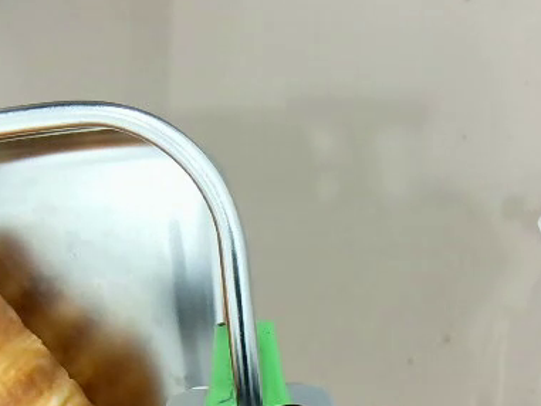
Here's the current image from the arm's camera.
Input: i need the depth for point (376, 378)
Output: around 306 millimeters
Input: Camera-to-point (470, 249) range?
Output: around 295 millimeters
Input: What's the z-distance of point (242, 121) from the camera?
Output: around 310 millimeters
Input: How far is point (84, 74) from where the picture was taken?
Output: around 323 millimeters
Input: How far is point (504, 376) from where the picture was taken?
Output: around 294 millimeters
